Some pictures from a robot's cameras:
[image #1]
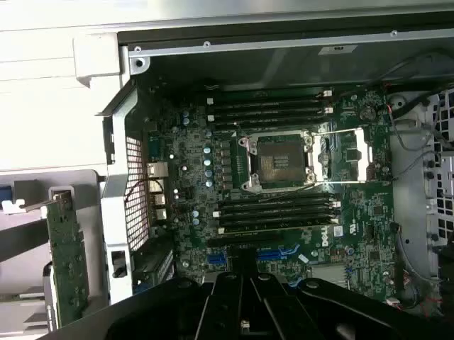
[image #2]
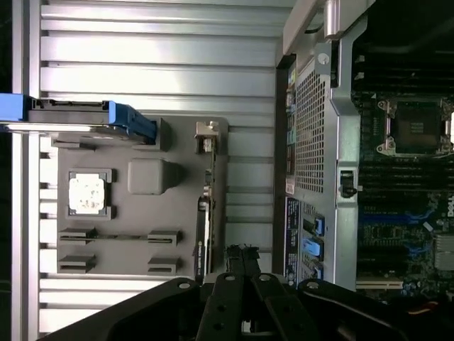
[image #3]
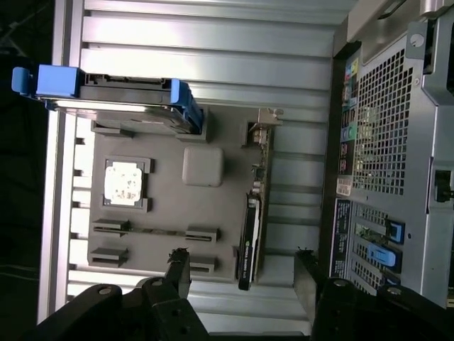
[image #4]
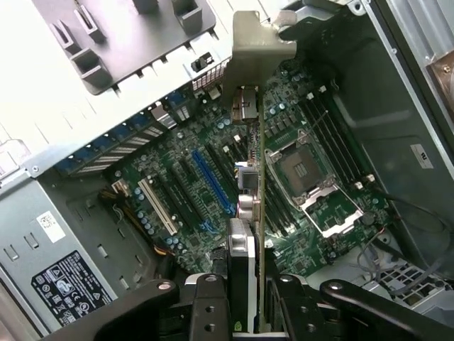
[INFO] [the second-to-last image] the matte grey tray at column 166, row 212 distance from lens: 0.342 m
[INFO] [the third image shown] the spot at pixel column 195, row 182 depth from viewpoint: 0.199 m
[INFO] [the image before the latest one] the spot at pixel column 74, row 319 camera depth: 0.078 m
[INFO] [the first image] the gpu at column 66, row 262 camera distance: 0.309 m
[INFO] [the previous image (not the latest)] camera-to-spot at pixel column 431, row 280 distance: 0.173 m
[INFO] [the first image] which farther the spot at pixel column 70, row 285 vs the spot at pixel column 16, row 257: the spot at pixel column 16, row 257
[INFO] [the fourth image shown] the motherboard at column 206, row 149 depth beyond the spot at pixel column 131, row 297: 0.289 m
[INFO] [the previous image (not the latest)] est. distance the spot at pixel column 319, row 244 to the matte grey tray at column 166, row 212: 0.187 m
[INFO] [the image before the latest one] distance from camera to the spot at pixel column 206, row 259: 0.332 m
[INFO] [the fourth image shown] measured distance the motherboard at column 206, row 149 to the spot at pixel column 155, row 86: 0.155 m
